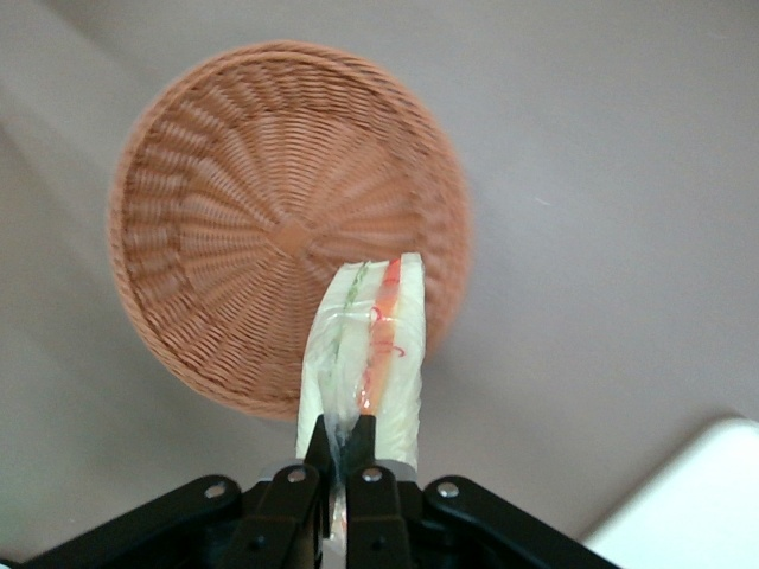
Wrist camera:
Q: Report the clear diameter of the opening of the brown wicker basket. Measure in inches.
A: 10.7 inches
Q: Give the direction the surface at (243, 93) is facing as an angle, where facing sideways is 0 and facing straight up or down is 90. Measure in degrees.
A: 37 degrees
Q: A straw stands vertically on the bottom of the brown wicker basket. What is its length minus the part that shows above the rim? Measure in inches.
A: 1.7 inches
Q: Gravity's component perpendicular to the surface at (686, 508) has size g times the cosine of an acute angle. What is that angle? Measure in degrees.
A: 0 degrees
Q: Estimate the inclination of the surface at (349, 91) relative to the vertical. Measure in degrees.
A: 29 degrees
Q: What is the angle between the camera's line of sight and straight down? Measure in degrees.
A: 9 degrees
